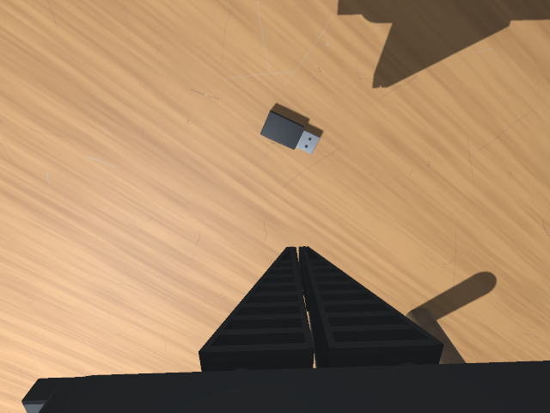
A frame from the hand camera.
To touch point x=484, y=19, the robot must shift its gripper 4.6 inches right, 3.9 inches up and 3.9 inches forward.
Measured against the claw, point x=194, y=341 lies left.
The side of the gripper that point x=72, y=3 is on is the left.
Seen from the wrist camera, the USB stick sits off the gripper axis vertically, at 1.3 inches up.
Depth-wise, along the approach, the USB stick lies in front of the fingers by 3.6 inches.
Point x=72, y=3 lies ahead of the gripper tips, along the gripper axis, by 3.9 inches.
